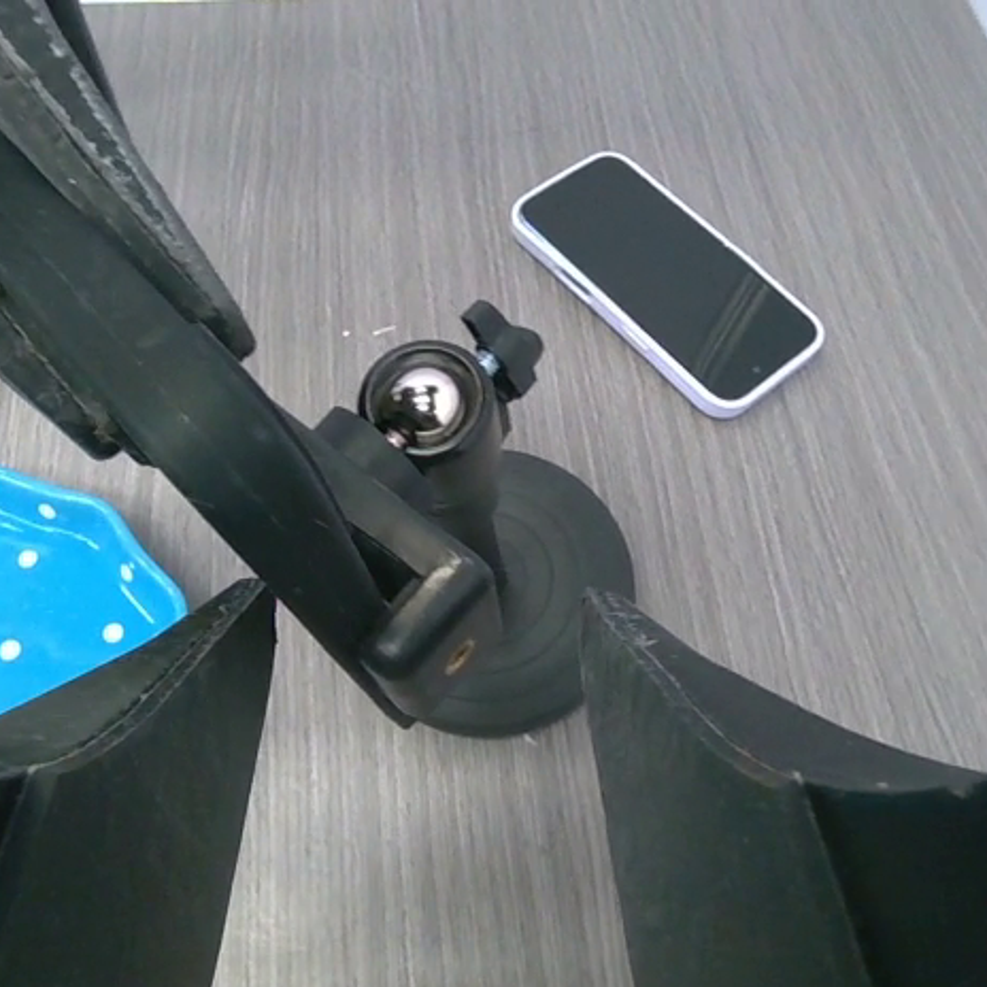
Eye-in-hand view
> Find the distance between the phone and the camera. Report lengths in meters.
0.395
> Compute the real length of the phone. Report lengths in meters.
0.152
